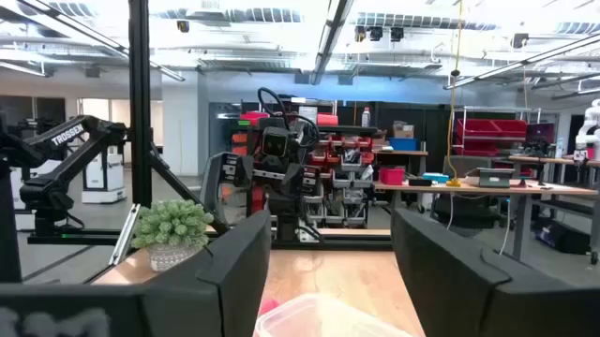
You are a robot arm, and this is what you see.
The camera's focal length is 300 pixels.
**Question:** I'd like to know how much farther the spot at pixel <172, 87> is than the spot at pixel <462, 57> from where the camera is. Round it.
**Answer:** 0.8 m

**Question:** What's the distance from my viewpoint to the spot at pixel <526, 37>? Round it.
**Answer:** 2.6 m

**Question:** Camera-to-spot at pixel <427, 27> range? Round it.
**Answer:** 2.7 m

**Question:** I want to know how far the spot at pixel <196, 216> is from the camera. Round it.
**Answer:** 0.6 m

**Question:** What's nearer the camera in this picture, the spot at pixel <573, 117> or the spot at pixel <477, 322>?
**Answer:** The spot at pixel <477, 322>

**Question:** Calculate the distance from the spot at pixel <462, 57> to the spot at pixel <196, 216>. Round it.
**Answer:** 3.3 m

